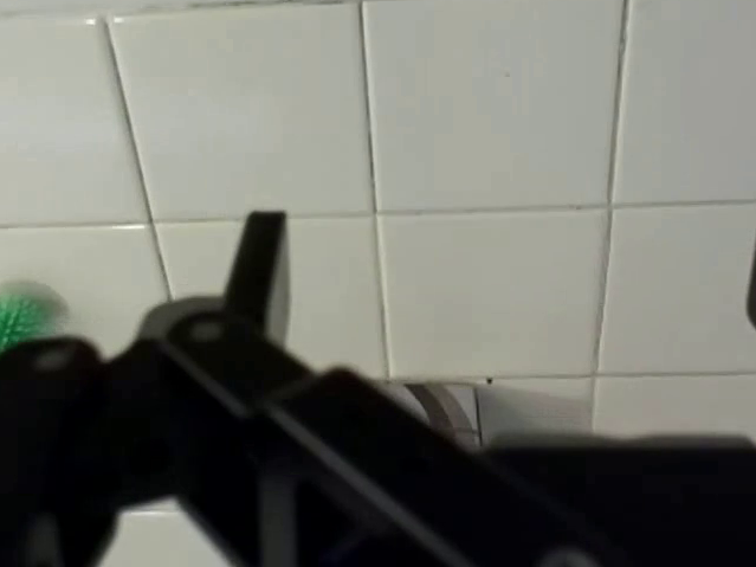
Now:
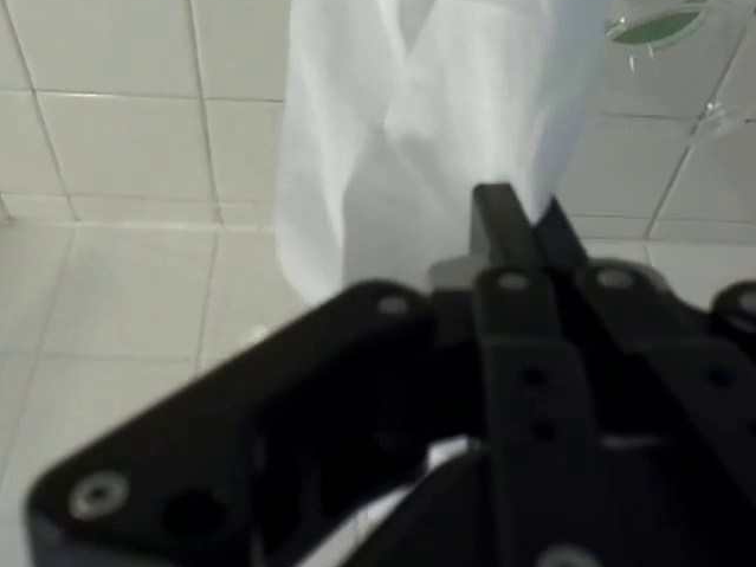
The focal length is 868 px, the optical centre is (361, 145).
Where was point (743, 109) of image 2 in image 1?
out of view
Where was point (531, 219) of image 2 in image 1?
on the gripper
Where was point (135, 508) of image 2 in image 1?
on the gripper
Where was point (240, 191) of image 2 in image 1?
out of view
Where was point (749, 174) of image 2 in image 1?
out of view
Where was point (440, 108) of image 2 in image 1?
out of view
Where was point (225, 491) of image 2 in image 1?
on the gripper
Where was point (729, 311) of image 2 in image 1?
on the gripper
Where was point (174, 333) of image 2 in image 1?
out of view
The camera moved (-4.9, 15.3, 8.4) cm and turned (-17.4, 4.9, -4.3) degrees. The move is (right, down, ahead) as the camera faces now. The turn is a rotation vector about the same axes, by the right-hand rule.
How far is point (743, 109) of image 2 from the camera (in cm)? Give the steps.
Match in image 1: out of view, so can't triangulate
Depth by eye ≈ 56.0 cm
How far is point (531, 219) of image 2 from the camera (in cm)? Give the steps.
Match in image 1: it moves with the camera, so can't triangulate
Depth by eye ≈ 15.2 cm
